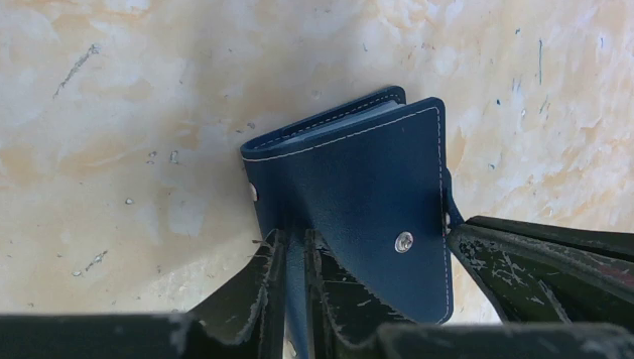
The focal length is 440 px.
In the real scene, the point at column 399, row 44 and the point at column 441, row 230 are separated by 7.7 cm, point to point.
Between the point at column 620, row 69 and the point at column 144, row 247, the greater distance from the camera belongs to the point at column 620, row 69.
The point at column 406, row 160 sits 15.9 cm from the camera.
Measured point to point, the point at column 406, row 160 and the point at column 144, row 247 are 9.5 cm apart.
The camera is separated from the point at column 555, row 193 by 28.8 cm.
The point at column 399, row 44 appears at a camera distance of 17.9 cm.
The distance between the camera and the point at column 441, row 230 comes out to 17.7 cm.
